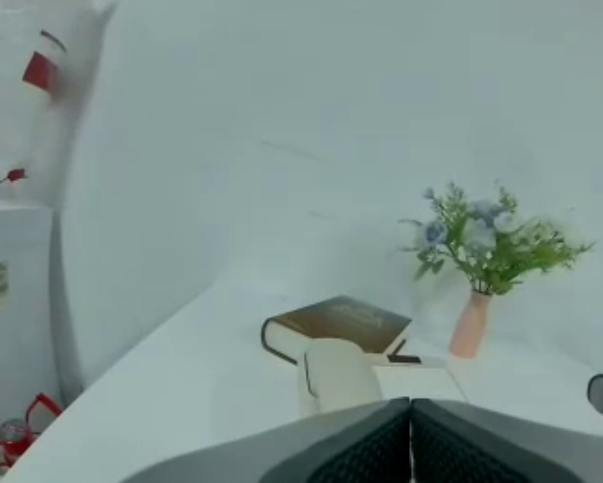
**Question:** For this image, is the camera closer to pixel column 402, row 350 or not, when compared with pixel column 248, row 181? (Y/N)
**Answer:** Y.

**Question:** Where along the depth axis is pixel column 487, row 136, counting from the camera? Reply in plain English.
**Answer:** It's about 55.3 centimetres away.

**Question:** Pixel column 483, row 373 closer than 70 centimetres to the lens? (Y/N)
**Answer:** Y.

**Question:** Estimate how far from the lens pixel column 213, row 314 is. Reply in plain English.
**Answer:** Depth: 47.6 centimetres.

